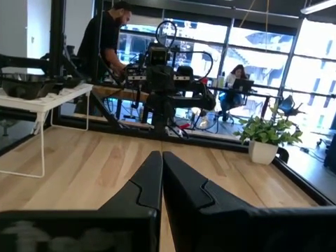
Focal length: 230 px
the white pot @ (263, 152) depth value - 70.5 centimetres.
3D distance between the point at (145, 147) and the white pot @ (263, 152) - 35.2 centimetres.
depth of the point at (245, 99) - 460.8 centimetres.
farther from lens, the point at (36, 242) or the point at (180, 73) - The point at (180, 73).
the point at (265, 121) depth - 70.0 centimetres.
d(the point at (265, 121), the point at (36, 242)) - 73.2 centimetres.
the point at (110, 87) depth estimate - 176.1 centimetres.
the point at (145, 147) camera distance - 69.3 centimetres.
